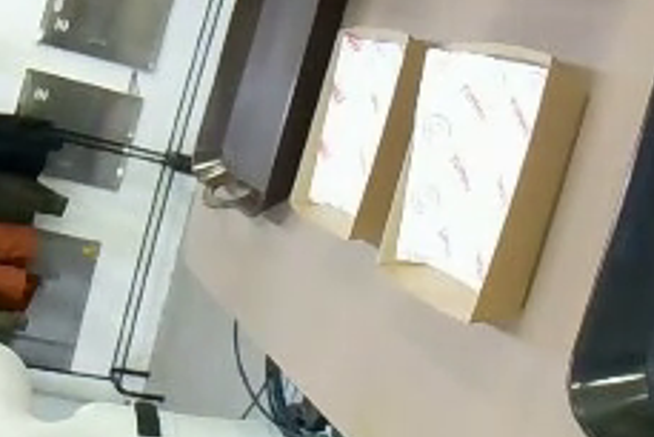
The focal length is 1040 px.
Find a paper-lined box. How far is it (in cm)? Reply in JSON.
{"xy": [498, 112], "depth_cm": 55.7}
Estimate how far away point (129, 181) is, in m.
4.285
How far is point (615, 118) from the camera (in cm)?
49.7
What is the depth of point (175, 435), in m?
1.040
